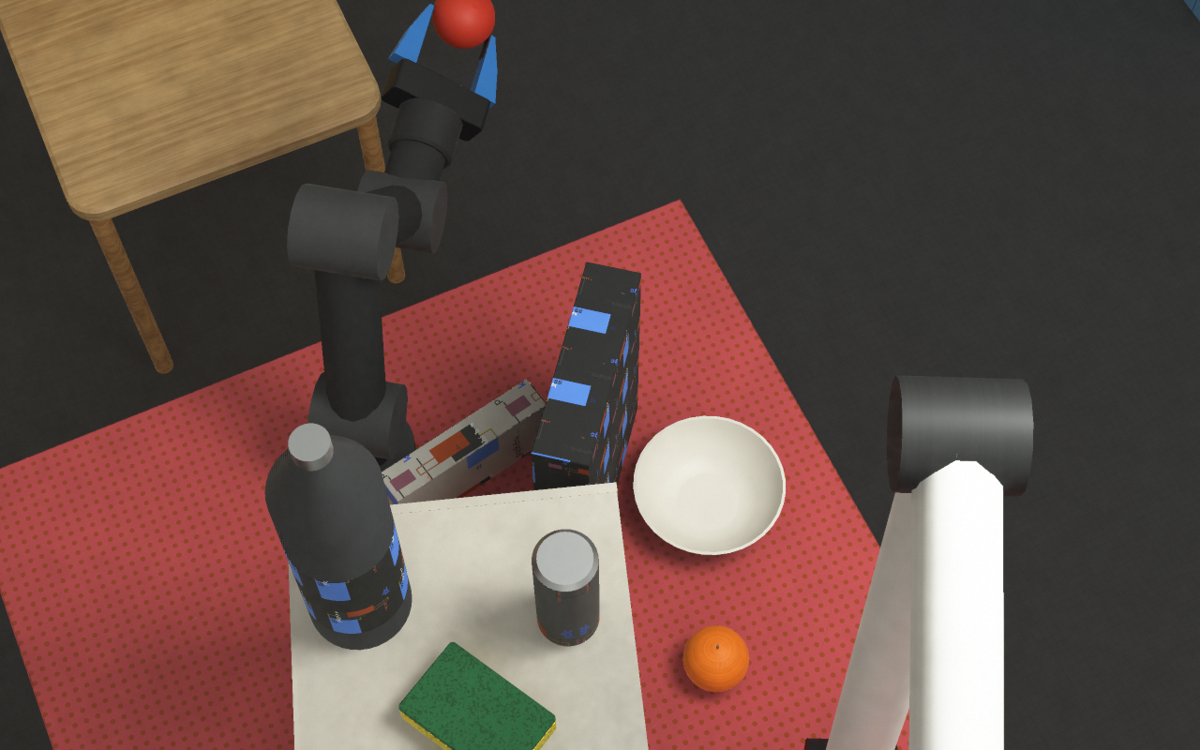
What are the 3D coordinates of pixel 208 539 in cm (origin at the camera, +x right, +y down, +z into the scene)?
(-40.4, 17.0, 196.7)

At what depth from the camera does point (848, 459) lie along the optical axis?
2822 millimetres

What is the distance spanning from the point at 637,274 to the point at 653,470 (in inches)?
10.73

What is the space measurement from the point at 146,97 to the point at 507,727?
1.337m

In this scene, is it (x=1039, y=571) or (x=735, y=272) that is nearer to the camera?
(x=1039, y=571)

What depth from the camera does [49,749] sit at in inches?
103.25

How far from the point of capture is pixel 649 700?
188.5 cm

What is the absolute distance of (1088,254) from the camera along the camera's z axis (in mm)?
2985

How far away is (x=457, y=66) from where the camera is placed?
124.44 inches

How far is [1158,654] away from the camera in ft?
8.787

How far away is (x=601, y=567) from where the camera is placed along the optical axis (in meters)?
1.635

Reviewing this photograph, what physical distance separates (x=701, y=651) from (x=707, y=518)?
171 millimetres

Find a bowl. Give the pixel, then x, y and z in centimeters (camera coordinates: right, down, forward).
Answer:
[709, 485], at (11.4, 11.5, 198.9)

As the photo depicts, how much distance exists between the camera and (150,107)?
2563 mm

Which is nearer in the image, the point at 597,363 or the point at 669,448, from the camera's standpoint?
the point at 597,363

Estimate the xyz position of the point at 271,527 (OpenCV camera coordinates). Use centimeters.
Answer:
(-34.0, 15.8, 197.3)

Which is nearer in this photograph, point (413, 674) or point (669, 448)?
point (413, 674)

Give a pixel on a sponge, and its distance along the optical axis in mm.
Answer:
(474, 707), 1549 mm

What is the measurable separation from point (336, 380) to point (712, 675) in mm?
463
